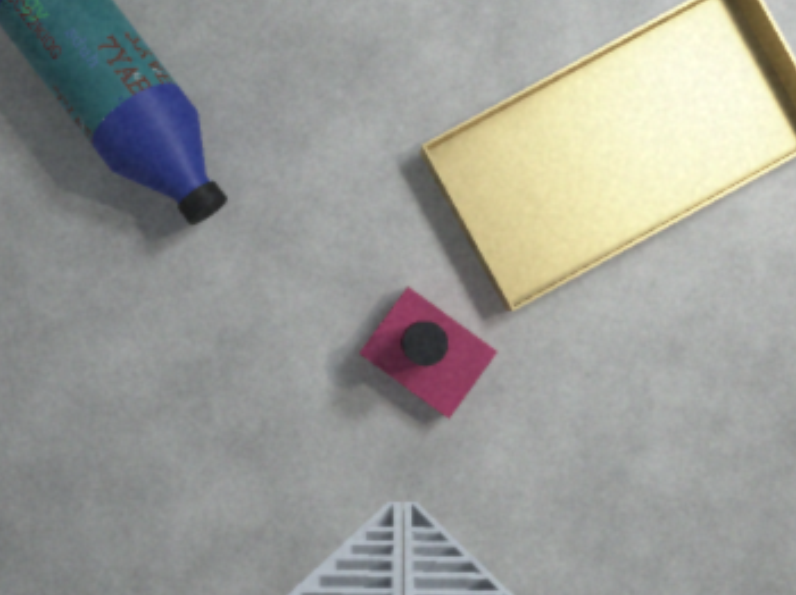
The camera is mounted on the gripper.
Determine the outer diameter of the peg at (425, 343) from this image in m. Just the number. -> 0.028
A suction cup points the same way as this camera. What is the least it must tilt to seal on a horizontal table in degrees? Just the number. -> 3
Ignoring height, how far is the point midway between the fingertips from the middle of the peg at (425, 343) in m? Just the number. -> 0.043
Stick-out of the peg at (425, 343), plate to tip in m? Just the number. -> 0.041
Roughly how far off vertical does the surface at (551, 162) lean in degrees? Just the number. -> 90
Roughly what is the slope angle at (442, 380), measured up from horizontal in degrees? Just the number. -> 0
